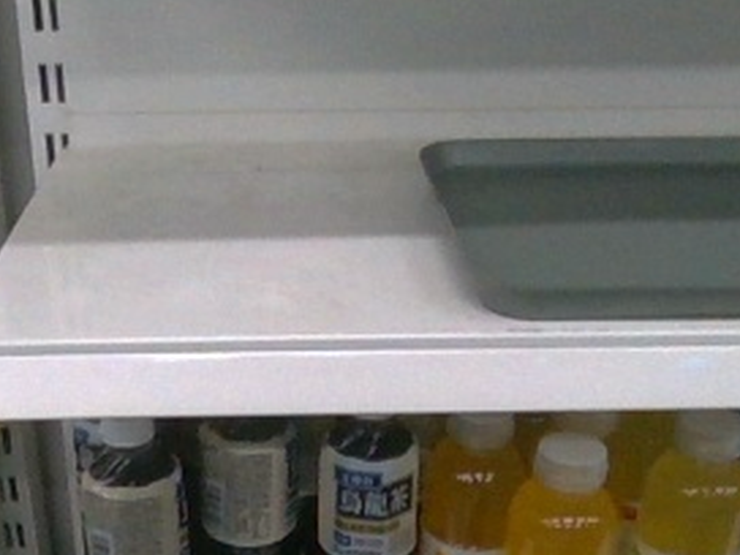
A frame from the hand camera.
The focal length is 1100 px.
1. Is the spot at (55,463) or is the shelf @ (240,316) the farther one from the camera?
spot at (55,463)
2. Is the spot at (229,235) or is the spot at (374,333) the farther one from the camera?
spot at (229,235)
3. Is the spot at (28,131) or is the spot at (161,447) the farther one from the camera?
spot at (28,131)
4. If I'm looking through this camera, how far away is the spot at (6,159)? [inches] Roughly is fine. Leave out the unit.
32
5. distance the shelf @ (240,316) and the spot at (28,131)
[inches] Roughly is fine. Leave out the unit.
14
